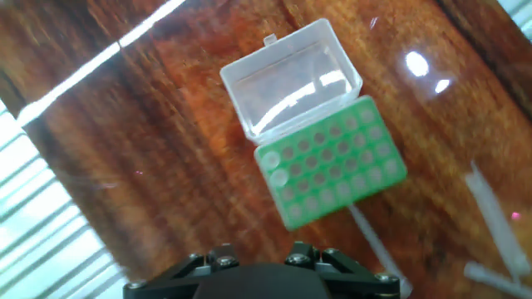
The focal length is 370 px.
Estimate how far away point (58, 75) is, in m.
0.452
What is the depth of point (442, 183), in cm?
44.0
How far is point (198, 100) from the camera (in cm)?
44.8
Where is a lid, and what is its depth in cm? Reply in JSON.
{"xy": [291, 82], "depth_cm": 44.0}
